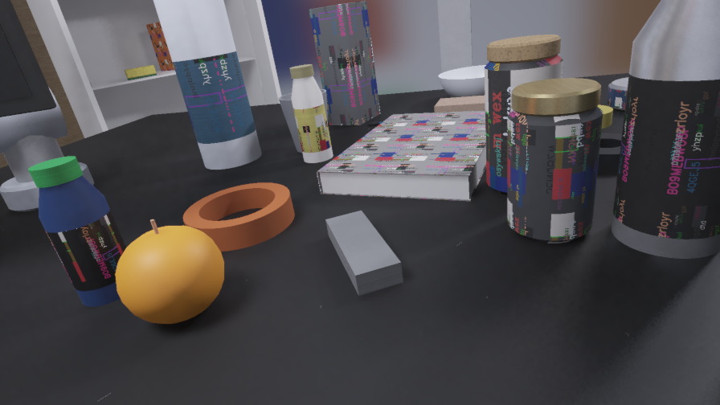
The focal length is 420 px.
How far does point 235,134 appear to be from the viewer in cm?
60.5

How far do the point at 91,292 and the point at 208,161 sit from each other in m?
0.324

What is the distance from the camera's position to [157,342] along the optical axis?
0.919 feet

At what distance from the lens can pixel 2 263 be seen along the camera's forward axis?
430 mm

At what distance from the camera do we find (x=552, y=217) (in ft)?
1.001

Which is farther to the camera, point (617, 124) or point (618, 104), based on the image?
point (618, 104)

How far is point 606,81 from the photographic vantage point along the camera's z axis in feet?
2.551

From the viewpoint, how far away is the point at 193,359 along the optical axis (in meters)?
0.260

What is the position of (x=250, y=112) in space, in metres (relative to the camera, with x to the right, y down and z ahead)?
(-0.164, -0.135, 0.629)

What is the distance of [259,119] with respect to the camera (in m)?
0.920

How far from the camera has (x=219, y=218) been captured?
1.485 ft

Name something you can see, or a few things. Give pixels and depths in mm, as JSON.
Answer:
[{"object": "bottle", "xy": [79, 228], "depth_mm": 307}, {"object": "jar", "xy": [554, 158], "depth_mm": 287}, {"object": "box", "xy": [345, 62], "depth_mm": 699}]

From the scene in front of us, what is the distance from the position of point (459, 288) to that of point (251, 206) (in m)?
0.265

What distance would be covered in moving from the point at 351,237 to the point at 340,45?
455mm

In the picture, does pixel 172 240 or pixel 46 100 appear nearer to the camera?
pixel 172 240

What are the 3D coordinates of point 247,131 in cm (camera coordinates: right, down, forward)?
(-16.6, -10.5, 61.9)

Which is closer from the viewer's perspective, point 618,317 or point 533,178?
point 618,317

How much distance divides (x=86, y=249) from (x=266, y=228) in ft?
0.460
